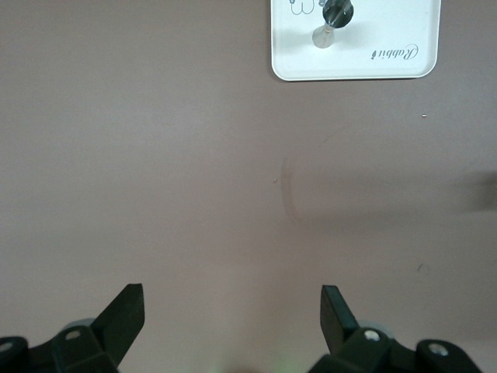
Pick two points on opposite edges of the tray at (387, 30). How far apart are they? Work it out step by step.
Real size ~ 31.2 cm
Opposite edges: (271, 40), (438, 40)
Size in the image = 438 - 271 = 167 px
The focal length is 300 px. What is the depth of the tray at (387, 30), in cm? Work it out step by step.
Depth = focal length * real size / size in the image = 300 * 31.2 / 167 = 56.0 cm
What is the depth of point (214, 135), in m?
0.601
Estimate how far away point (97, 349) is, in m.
0.097
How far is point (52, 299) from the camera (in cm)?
66.7
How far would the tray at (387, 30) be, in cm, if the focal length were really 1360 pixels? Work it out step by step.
Depth = focal length * real size / size in the image = 1360 * 31.2 / 167 = 254.1 cm
